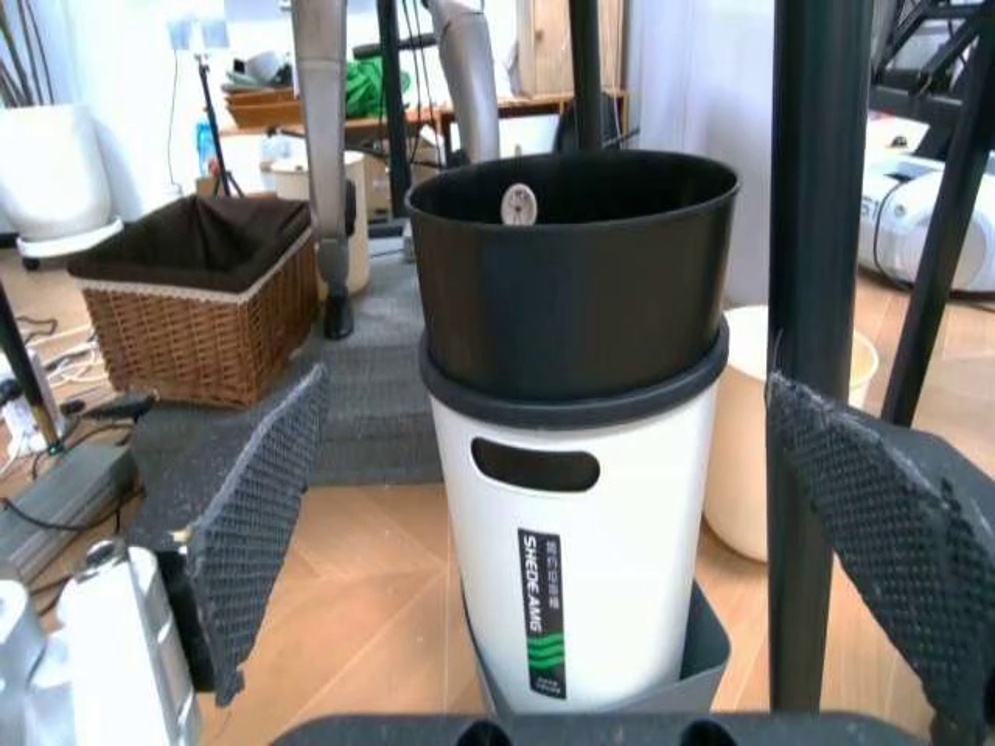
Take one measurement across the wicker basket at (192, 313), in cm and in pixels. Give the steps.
Real span ~ 46.2 cm
Edges: (192, 195), (192, 403)
Span in the image = 403 - 195 = 208 px
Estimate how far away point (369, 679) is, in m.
0.685
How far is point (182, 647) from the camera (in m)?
0.073
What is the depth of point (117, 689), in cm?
5.8
